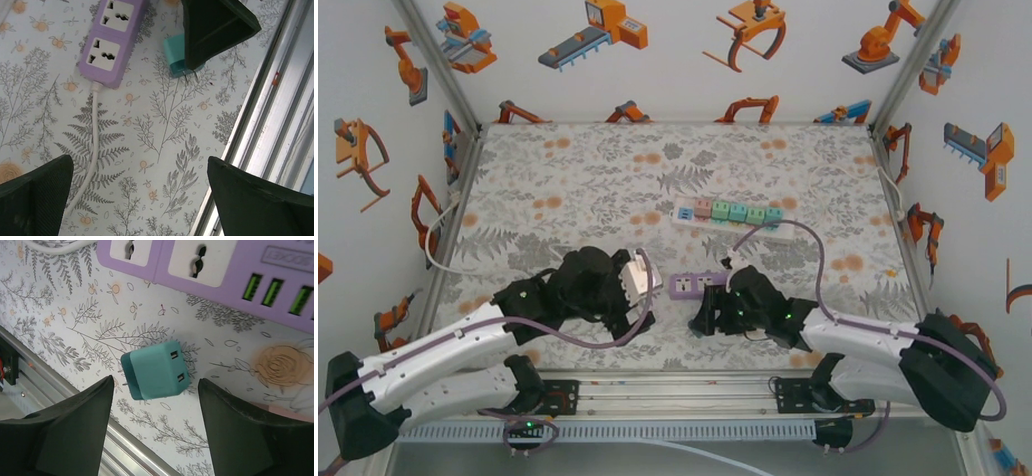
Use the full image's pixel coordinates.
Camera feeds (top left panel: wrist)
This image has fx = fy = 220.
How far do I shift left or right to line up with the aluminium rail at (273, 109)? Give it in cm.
16.9 centimeters to the right.
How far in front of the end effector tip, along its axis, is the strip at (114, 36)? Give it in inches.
6.8 inches.
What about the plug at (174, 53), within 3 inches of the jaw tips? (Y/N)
N.
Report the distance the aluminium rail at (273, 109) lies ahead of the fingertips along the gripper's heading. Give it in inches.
4.7 inches.
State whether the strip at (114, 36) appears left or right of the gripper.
Left.
